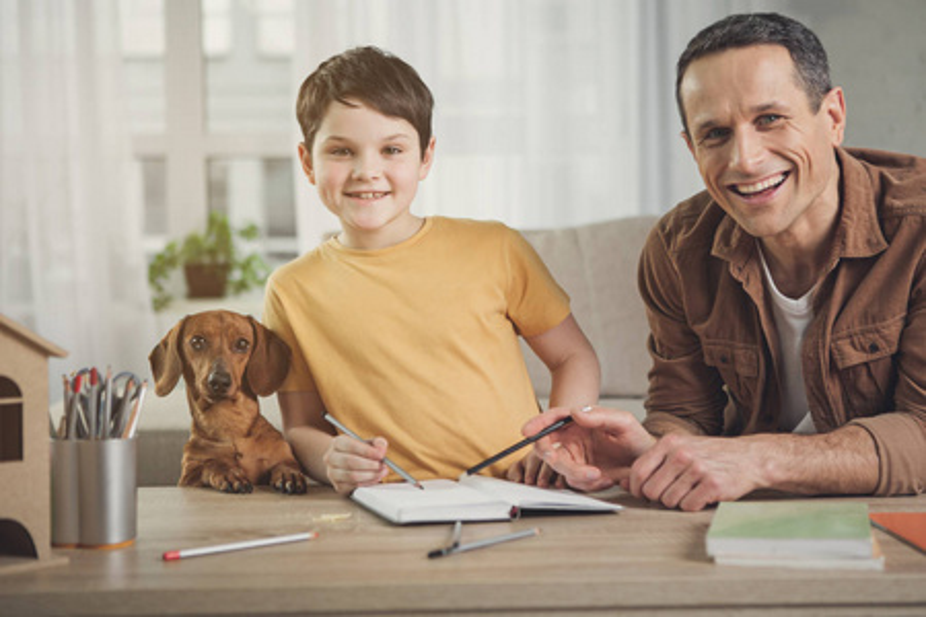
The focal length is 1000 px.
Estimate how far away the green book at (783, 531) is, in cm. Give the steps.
Opposite edges: (704, 539), (875, 539)
True span across the line of sight: about 15.9 cm
Span in the image = 875 - 704 = 171 px
Distance from the camera = focal length * true span / span in the image = 1000 * 15.9 / 171 = 93.0 cm
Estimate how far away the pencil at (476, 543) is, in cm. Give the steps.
Opposite edges: (427, 555), (538, 532)
True span across the line of sight: about 11.3 cm
Span in the image = sqrt((538 - 427)^2 + (555 - 532)^2) = 113 px
Distance from the camera = focal length * true span / span in the image = 1000 * 11.3 / 113 = 100.0 cm
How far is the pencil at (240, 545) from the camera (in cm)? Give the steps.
Opposite edges: (161, 557), (316, 535)
True span across the line of sight: about 15.9 cm
Span in the image = sqrt((316 - 161)^2 + (557 - 535)^2) = 157 px
Distance from the camera = focal length * true span / span in the image = 1000 * 15.9 / 157 = 101.3 cm
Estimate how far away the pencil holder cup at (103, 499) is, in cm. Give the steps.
Opposite edges: (106, 439), (108, 548)
True span across the line of sight: about 11.1 cm
Span in the image = sqrt((108 - 106)^2 + (548 - 439)^2) = 109 px
Distance from the camera = focal length * true span / span in the image = 1000 * 11.1 / 109 = 101.8 cm
